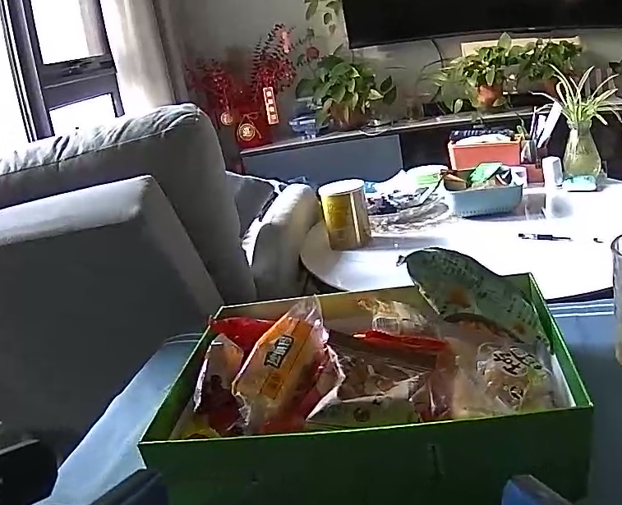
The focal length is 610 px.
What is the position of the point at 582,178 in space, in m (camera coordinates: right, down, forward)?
(0.598, -0.178, 1.261)

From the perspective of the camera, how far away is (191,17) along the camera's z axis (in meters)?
2.62

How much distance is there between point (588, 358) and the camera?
0.47 m

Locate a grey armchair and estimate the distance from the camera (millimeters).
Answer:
(57,250), 679 millimeters

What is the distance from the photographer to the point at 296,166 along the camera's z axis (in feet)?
8.42

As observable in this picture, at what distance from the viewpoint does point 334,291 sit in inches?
39.58

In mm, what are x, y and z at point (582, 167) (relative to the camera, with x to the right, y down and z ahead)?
(604, -206, 1271)

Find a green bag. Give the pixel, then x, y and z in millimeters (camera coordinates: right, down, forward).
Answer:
(481,295), at (122, 29, 427)

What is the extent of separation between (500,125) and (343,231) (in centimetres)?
152.0

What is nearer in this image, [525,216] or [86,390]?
[86,390]

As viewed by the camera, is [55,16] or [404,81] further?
[404,81]

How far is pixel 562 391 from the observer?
0.37 meters

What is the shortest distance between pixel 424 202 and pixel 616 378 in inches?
33.31

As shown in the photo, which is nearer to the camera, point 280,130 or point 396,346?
point 396,346

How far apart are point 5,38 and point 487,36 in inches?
75.62

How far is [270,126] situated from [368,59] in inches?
20.67

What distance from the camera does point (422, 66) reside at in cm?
259.2

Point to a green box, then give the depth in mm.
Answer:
(378, 467), 332 mm

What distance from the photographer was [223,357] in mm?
415

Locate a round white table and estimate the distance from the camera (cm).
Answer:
[501, 237], 105.4 cm

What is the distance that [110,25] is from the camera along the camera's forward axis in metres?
2.31
